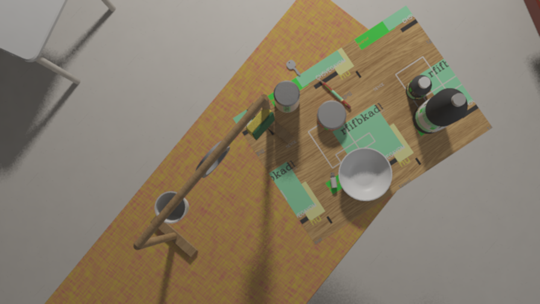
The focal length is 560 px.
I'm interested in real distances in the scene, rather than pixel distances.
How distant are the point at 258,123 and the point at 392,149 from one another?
1.578 ft

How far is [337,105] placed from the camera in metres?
1.609

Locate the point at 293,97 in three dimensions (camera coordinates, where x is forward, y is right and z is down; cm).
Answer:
(154.0, 6.6, -15.1)

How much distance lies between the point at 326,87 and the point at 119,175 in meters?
1.273

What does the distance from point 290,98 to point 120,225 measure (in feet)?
2.045

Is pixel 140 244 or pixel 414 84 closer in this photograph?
pixel 140 244

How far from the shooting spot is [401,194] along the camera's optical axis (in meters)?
2.479

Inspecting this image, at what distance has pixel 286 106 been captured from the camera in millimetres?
1542

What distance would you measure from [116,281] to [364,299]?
122.4 cm

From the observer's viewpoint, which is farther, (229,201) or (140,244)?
(229,201)

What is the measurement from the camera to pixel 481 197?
2.464 meters

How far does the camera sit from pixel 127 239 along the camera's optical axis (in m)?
1.632

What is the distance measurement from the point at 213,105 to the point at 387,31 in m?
0.565

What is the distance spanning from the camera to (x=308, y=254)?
1.607 meters

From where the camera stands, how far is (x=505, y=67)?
8.247 ft

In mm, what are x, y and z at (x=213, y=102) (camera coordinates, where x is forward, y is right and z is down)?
(1660, -170, -147)

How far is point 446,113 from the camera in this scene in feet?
4.499

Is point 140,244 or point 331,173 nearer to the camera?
point 140,244

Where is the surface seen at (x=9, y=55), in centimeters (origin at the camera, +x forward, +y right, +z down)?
(261.0, -122.4, -45.4)

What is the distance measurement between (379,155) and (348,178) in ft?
0.367

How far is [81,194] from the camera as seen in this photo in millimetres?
2535
